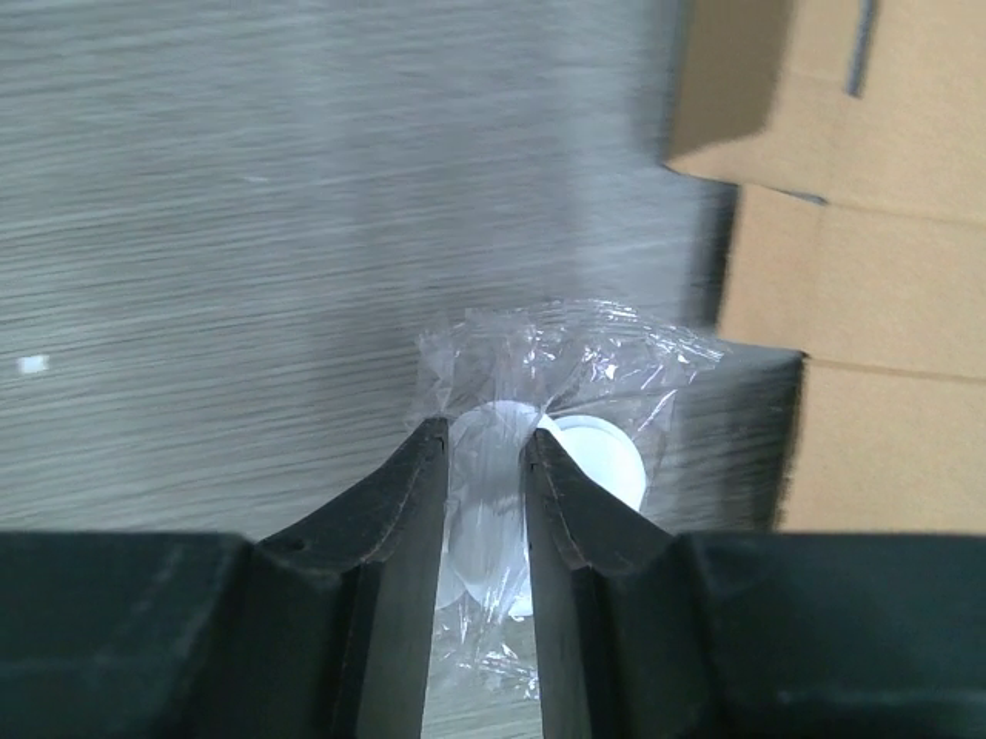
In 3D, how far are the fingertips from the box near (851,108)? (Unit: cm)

roughly 14.9 centimeters

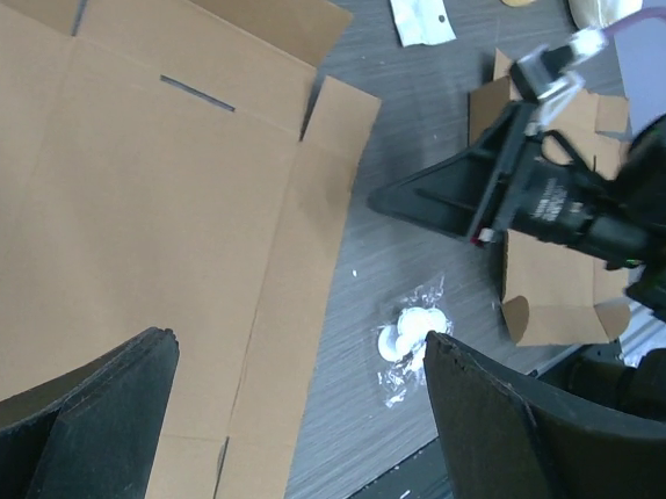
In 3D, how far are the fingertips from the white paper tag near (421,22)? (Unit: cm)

roughly 42.9 centimeters

